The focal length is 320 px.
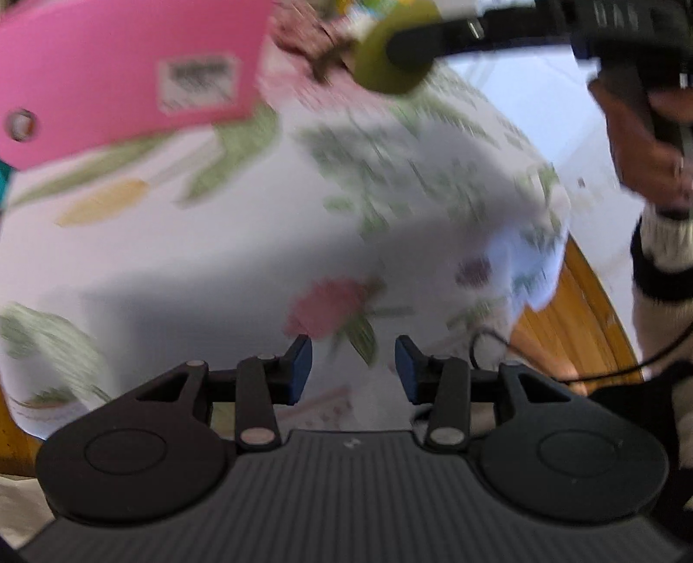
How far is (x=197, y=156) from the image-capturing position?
18.0 cm

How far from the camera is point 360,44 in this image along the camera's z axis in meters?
0.12

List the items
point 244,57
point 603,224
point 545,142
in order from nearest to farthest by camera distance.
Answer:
point 244,57, point 545,142, point 603,224

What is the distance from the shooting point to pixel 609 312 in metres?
1.21

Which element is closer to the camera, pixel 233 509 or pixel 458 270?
pixel 233 509

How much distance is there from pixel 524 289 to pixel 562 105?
3.167 ft

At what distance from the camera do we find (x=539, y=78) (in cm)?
75.3

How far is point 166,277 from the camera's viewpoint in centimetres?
13.8

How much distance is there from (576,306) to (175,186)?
1630 millimetres

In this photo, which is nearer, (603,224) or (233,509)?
(233,509)

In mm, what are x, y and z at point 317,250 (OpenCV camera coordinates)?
(-19, -10, 183)

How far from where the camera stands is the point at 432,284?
0.28m

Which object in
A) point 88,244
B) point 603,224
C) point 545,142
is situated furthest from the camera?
point 603,224

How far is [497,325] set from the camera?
37.7 cm

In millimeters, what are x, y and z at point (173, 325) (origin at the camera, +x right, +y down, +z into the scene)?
(-90, 30, 145)

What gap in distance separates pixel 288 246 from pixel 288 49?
0.886 feet

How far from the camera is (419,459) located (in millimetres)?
53

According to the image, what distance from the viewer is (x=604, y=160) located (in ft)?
3.55

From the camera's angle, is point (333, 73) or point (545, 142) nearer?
point (333, 73)

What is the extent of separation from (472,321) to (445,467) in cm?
31.5

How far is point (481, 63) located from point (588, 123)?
2.763ft

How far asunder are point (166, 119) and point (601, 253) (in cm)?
168.6

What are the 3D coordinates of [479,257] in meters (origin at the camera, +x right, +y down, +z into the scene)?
(0.131, -0.009, 0.308)
